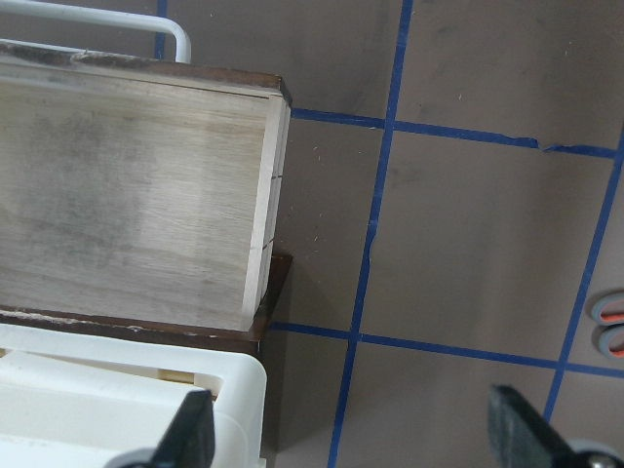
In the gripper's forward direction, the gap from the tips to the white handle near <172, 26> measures 0.18 meters.
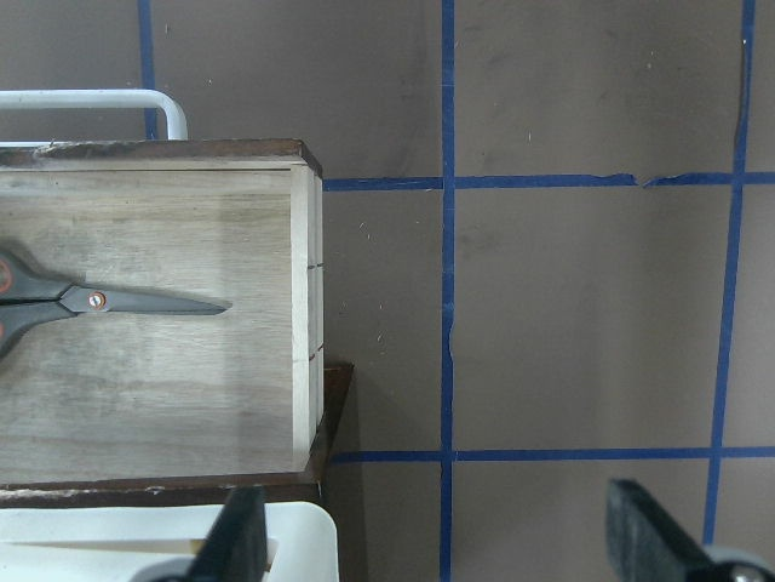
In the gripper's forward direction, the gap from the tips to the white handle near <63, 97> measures 0.17 meters.
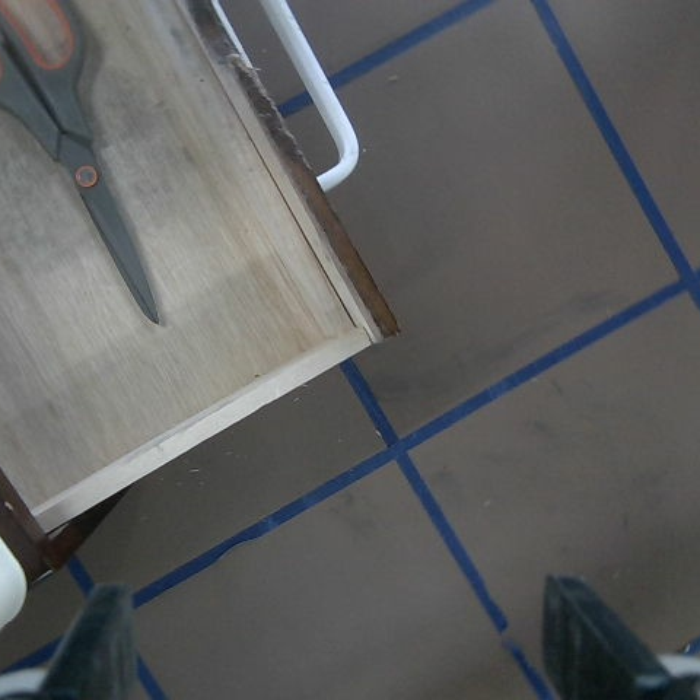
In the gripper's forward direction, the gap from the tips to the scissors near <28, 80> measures 0.19 meters.
